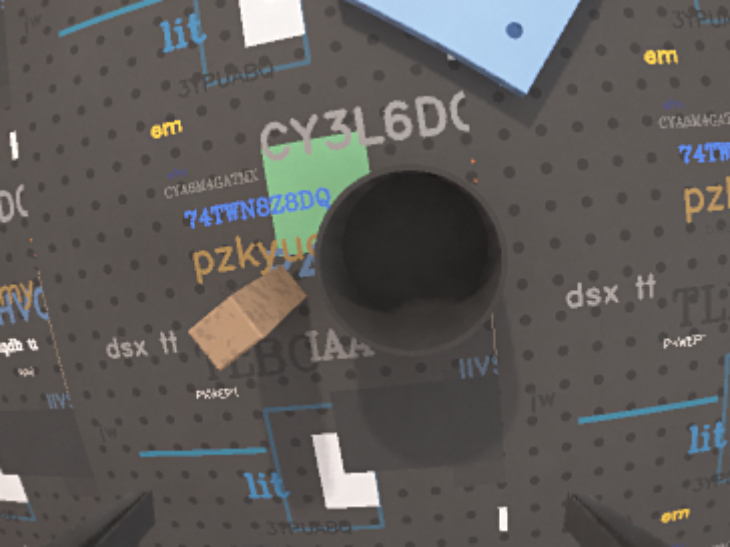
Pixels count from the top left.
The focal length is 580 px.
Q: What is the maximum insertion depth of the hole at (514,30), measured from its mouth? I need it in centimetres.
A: 0.5 centimetres.
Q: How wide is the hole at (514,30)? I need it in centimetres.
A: 0.6 centimetres.
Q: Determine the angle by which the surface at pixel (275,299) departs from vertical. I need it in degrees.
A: 0 deg.
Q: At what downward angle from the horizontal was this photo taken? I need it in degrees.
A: 78 deg.
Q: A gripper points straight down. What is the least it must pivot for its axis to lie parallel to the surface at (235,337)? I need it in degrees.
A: 90 deg.
